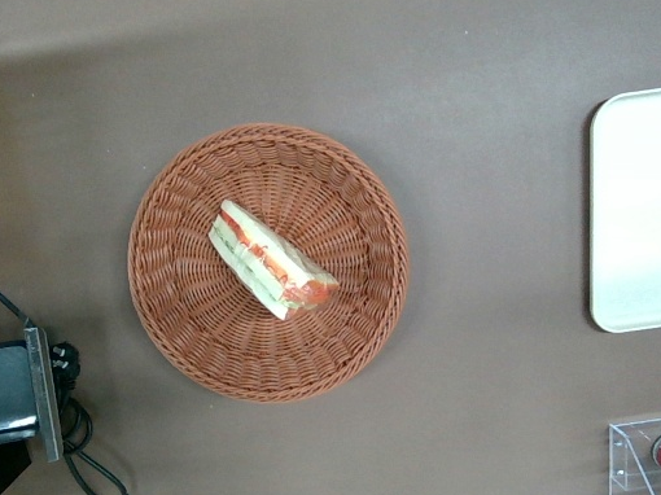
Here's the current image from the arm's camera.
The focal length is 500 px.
Q: In the real world, how wide is the basket near (292, 175) (centimetres)?
A: 29.1
Q: Looking at this photo, what's the depth of the basket near (292, 175) (centimetres)?
A: 54.5
